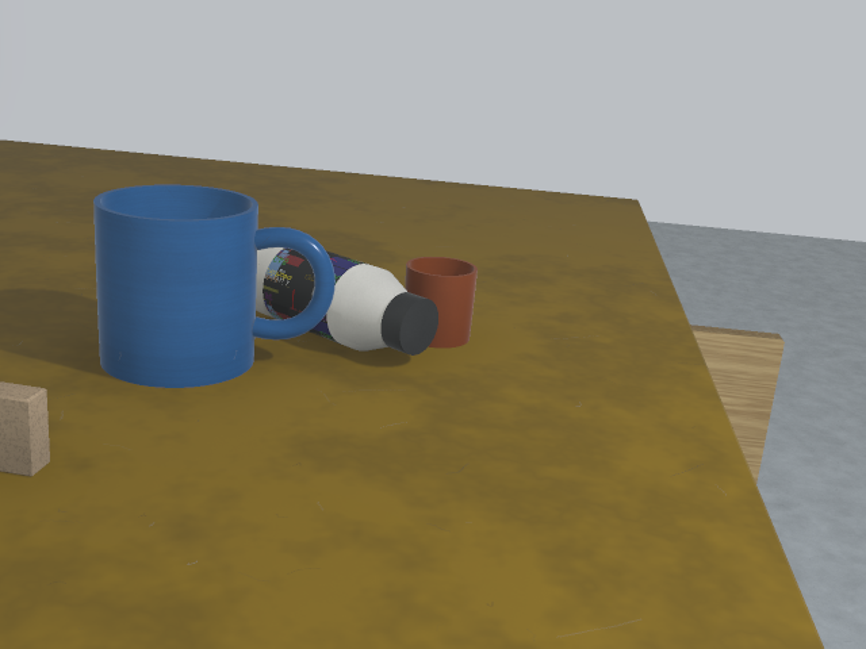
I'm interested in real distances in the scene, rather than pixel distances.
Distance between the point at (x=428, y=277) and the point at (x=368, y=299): 0.042 metres
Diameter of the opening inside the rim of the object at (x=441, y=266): 0.036 metres
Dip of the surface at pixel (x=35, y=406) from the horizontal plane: 89 degrees
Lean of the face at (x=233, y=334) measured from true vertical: 1 degree
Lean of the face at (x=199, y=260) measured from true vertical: 0 degrees
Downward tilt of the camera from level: 19 degrees
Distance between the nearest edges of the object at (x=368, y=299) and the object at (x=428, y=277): 0.005 metres
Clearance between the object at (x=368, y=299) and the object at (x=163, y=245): 0.015 metres
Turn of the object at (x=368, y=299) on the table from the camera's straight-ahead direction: 51 degrees
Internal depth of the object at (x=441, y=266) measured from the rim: 0.037 metres
